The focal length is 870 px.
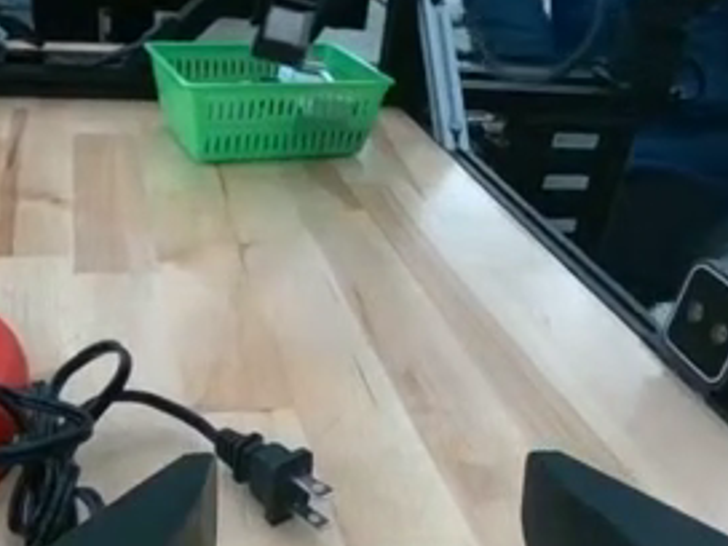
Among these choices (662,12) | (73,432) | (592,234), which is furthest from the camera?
(592,234)

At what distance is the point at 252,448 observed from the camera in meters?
0.293

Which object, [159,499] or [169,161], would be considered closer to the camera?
[159,499]

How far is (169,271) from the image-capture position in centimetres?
44.1

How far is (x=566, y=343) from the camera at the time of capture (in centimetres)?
42.9

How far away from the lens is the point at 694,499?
333mm

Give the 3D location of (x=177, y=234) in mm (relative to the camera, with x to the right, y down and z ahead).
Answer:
(-105, -21, 481)

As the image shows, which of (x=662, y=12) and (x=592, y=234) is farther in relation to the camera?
(x=592, y=234)

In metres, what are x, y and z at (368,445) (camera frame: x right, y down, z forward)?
(0.001, 0.067, 0.334)

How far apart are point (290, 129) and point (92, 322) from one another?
25.1 centimetres

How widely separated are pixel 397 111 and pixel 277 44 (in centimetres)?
19.8

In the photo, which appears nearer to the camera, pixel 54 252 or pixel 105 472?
pixel 105 472

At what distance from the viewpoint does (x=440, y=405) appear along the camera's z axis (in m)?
0.365

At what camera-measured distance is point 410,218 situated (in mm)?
544

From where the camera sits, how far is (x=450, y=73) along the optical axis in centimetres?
69.6

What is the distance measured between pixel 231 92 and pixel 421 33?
0.209 m

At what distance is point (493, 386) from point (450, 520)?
0.308ft

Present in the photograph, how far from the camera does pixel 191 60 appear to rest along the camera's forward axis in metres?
0.643

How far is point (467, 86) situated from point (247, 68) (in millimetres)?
200

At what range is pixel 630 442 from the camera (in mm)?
361

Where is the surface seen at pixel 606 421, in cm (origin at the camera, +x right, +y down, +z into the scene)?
(10.2, 6.3, 37.3)

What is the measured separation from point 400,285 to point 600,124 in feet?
1.399

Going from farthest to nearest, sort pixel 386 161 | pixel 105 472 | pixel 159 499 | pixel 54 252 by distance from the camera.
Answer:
pixel 386 161, pixel 54 252, pixel 105 472, pixel 159 499
